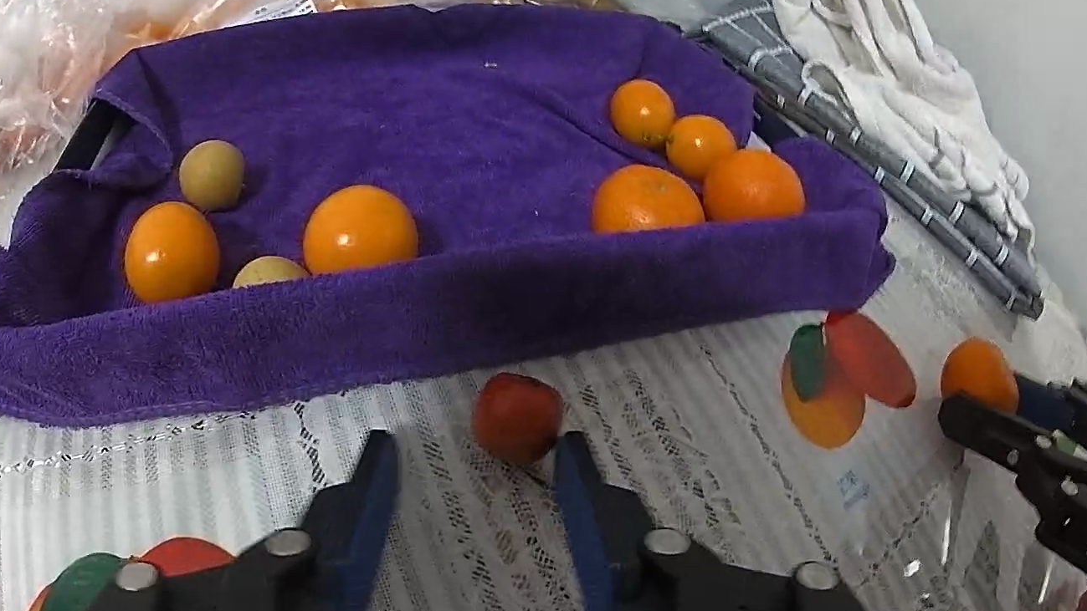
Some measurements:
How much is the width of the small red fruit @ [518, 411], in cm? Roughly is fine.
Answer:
2 centimeters
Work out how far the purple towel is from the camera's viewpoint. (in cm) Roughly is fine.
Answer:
23 centimeters
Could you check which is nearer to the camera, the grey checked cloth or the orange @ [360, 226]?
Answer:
the orange
